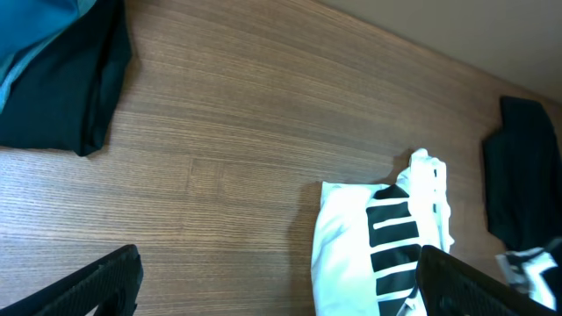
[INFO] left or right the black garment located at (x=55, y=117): left
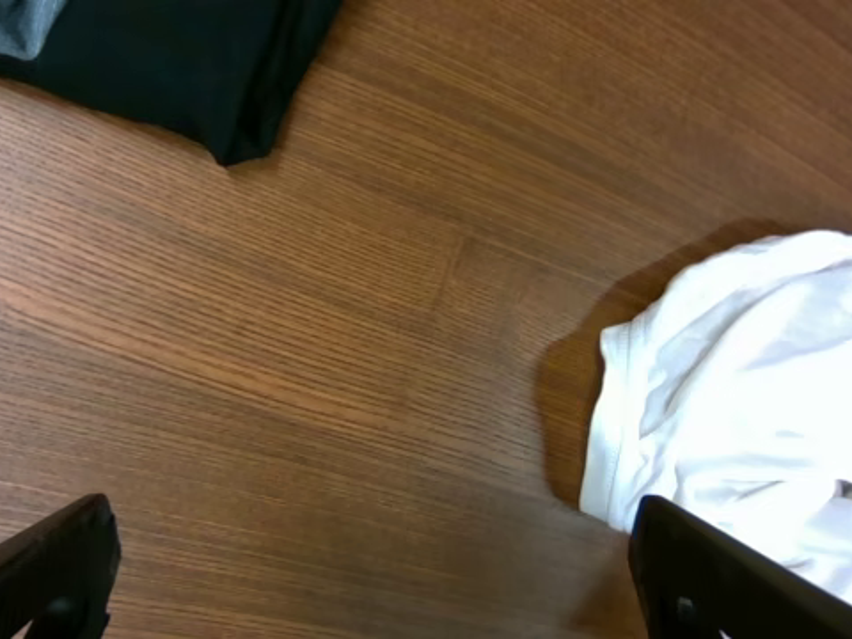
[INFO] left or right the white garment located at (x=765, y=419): right
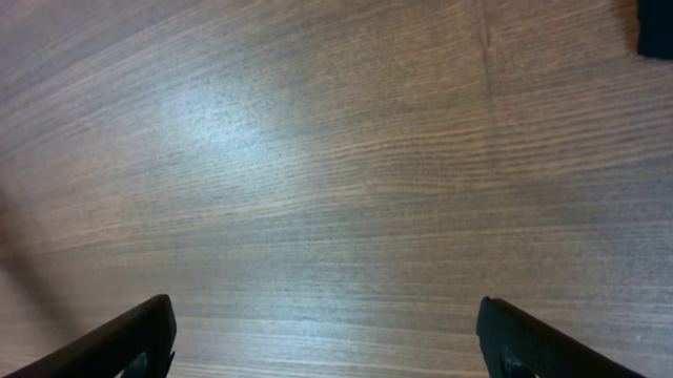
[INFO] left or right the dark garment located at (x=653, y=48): right
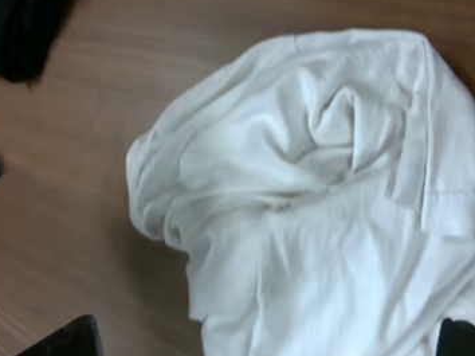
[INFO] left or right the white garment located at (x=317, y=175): right
